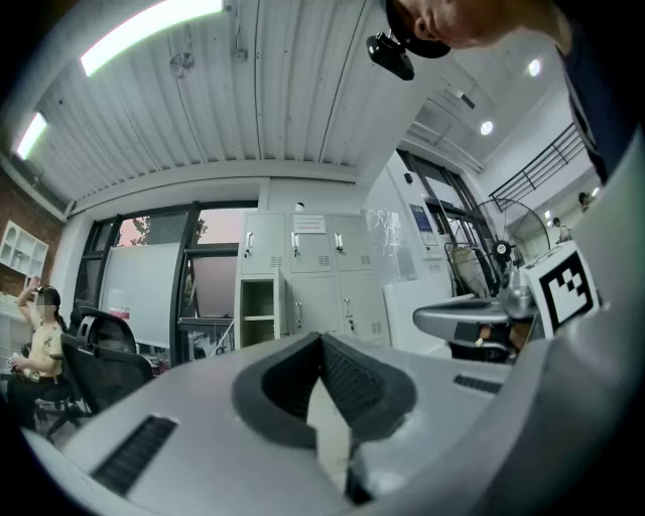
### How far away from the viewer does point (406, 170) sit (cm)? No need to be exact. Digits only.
237

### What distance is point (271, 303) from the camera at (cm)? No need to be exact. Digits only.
98

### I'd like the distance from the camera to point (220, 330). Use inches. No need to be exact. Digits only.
49

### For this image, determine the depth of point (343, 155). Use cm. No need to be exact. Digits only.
168

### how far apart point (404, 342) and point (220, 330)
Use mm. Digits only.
1576

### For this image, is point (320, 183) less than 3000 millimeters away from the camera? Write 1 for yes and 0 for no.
1

